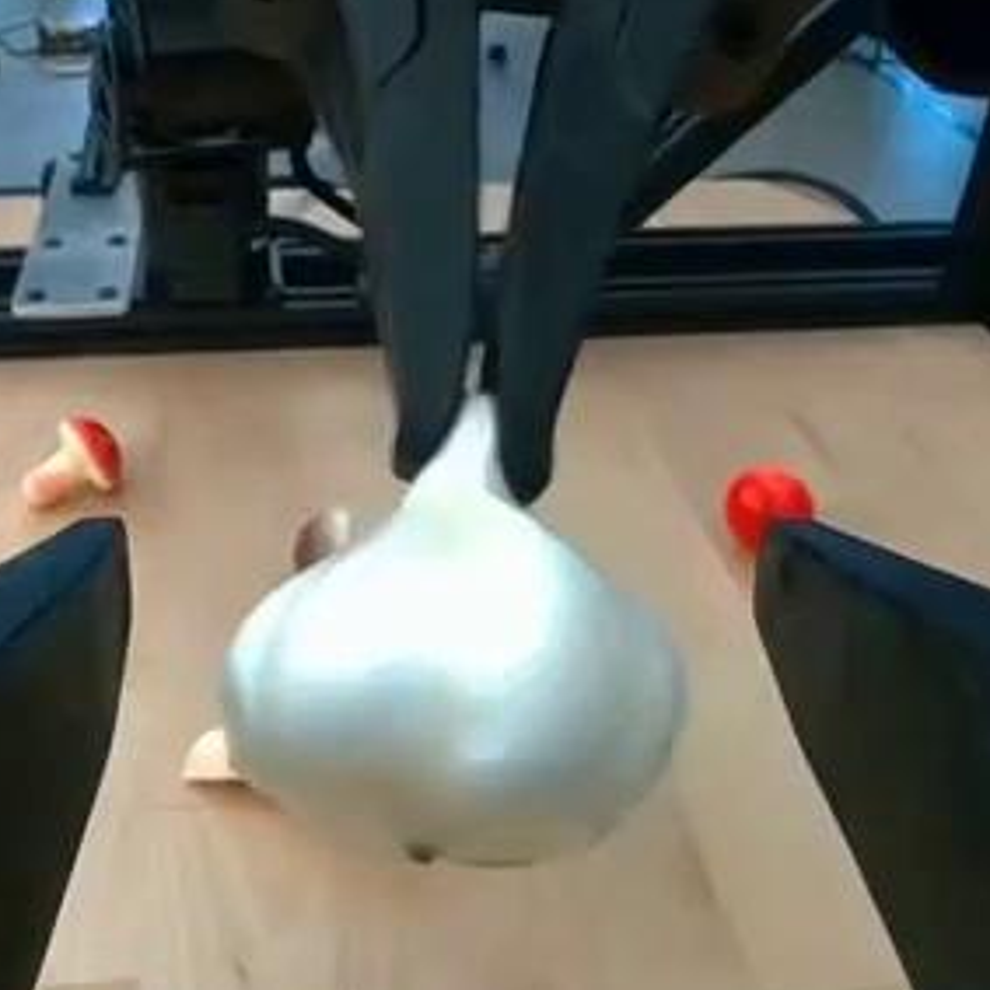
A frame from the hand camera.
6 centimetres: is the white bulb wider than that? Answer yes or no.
No.
